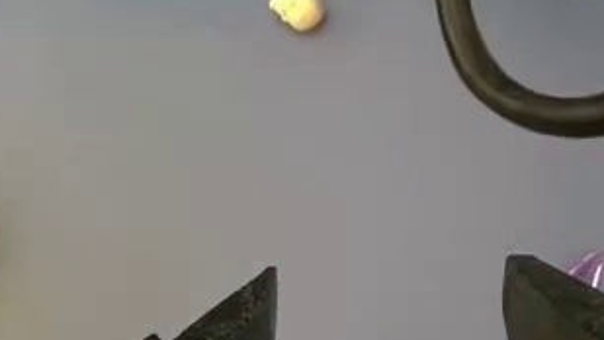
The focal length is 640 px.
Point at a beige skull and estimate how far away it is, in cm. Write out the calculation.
Location: (298, 10)
Endpoints: (270, 11), (325, 11)
Size in pixels = 325 - 270 = 55 px
True size ≈ 2.4 cm
Distance from the camera = focal length · true size / size in pixels = 640 · 2.4 / 55 = 27.9 cm
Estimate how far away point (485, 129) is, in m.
0.234
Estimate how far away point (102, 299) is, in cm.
25.2
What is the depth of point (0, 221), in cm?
28.4
